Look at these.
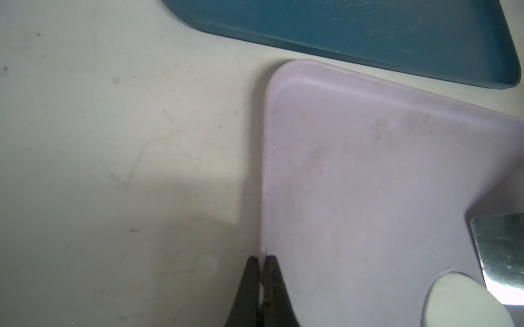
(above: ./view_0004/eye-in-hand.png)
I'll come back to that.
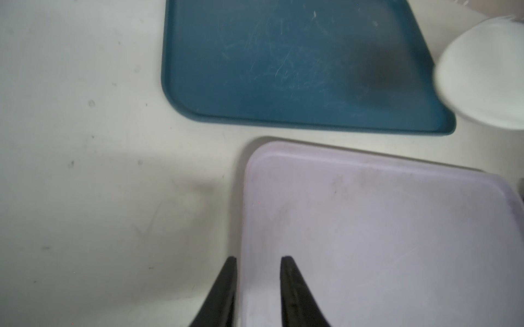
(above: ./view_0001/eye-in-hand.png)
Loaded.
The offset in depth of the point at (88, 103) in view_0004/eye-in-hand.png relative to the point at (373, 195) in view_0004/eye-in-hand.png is -0.032m.
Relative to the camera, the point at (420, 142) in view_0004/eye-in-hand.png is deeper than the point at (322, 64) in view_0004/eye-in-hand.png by 0.022m.
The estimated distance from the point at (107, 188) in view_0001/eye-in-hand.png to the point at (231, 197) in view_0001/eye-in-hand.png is 0.089m.
